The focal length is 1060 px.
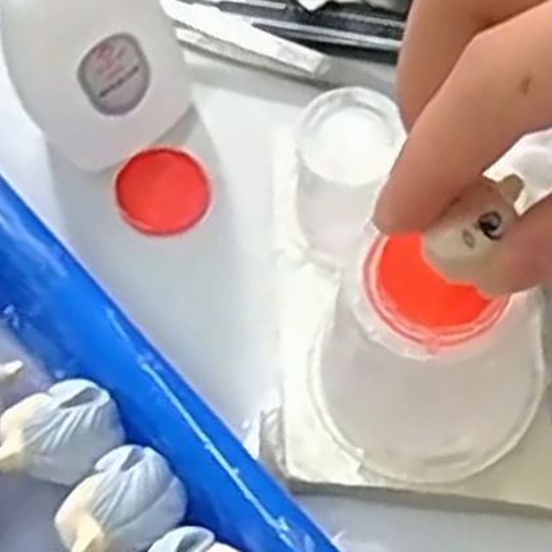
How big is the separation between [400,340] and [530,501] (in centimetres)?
7.0

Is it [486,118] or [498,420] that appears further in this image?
[498,420]

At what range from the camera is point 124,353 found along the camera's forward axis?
0.846 ft

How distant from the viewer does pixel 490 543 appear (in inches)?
10.28

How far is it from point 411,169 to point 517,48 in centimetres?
3.1

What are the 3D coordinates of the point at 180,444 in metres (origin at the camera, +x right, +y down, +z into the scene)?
(-0.022, 0.040, 0.251)

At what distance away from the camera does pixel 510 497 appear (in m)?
0.256

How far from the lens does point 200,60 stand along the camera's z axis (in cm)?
32.5

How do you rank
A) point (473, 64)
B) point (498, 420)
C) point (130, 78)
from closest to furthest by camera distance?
point (473, 64) < point (498, 420) < point (130, 78)

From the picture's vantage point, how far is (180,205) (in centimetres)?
30.6

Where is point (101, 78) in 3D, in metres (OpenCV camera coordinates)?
(-0.044, -0.050, 0.284)

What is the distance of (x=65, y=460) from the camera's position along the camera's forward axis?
25.2 centimetres

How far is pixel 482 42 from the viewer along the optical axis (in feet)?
0.546

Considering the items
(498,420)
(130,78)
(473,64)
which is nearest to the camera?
(473,64)

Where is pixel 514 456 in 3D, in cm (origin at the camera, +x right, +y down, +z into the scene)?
(6.0, 4.6, 26.2)

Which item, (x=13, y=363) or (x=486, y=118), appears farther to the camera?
(x=13, y=363)

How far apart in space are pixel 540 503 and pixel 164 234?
0.417 feet

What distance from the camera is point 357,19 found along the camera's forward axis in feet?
1.050

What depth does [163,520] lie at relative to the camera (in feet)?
0.806

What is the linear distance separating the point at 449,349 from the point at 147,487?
80 millimetres

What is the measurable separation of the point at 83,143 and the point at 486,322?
14.1 centimetres
